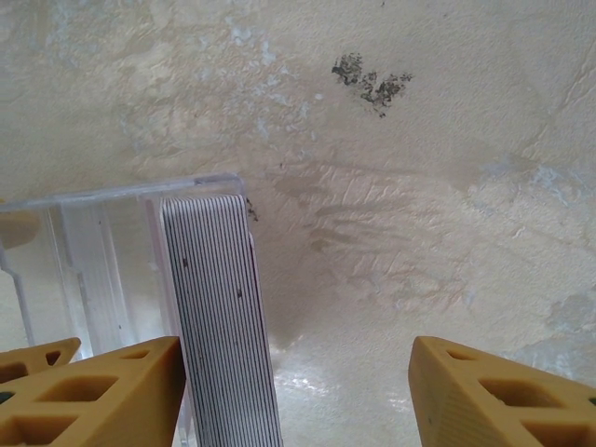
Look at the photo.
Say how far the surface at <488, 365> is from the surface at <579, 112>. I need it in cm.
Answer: Roughly 12.2 cm.
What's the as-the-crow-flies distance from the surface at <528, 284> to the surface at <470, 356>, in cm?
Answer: Roughly 9.6 cm.
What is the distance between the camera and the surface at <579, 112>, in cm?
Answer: Roughly 14.2 cm.
